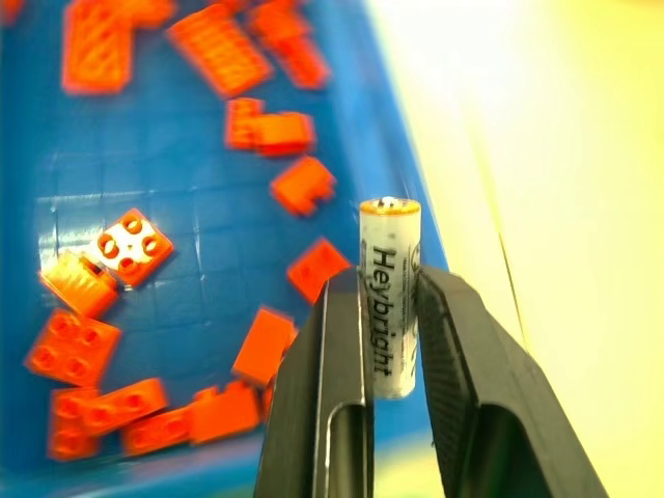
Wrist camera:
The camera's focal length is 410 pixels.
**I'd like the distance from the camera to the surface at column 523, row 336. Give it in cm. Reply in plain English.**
It's 23.5 centimeters away.

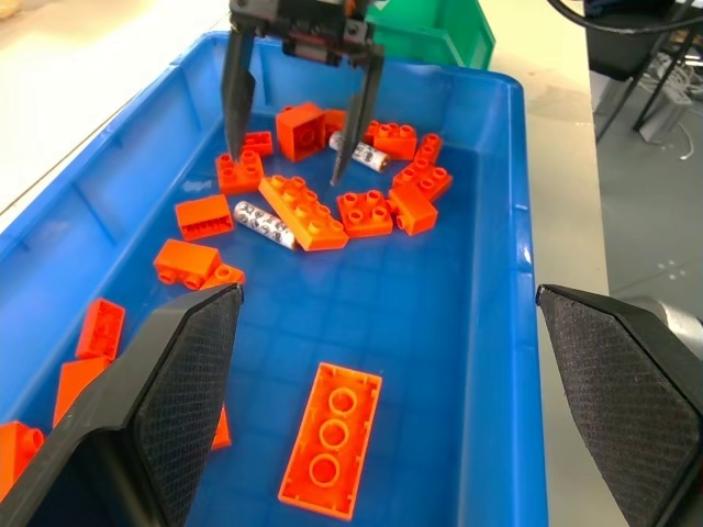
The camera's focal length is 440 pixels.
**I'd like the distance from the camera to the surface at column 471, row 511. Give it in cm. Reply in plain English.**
It's 16.7 centimeters away.

